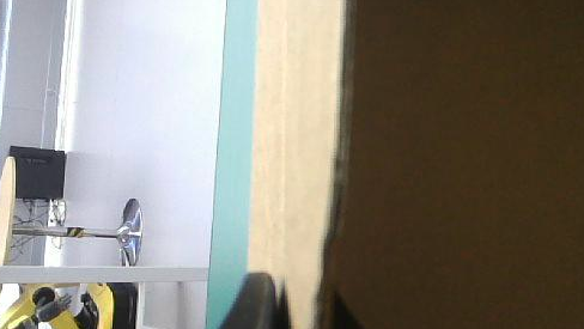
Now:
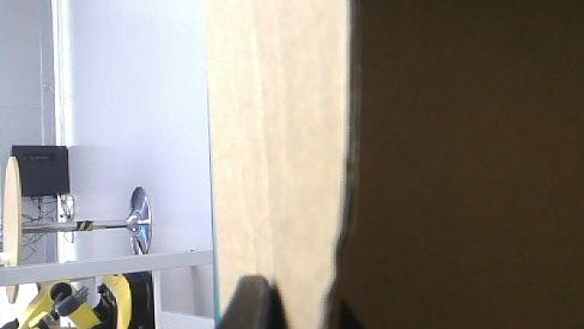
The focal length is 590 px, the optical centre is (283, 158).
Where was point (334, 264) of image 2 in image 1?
moved
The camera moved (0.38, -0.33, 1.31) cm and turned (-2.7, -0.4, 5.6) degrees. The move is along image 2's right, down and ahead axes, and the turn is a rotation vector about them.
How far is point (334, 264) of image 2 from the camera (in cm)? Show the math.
Same point in image 1: it moved, so can't triangulate
Depth ~ 7.7 cm
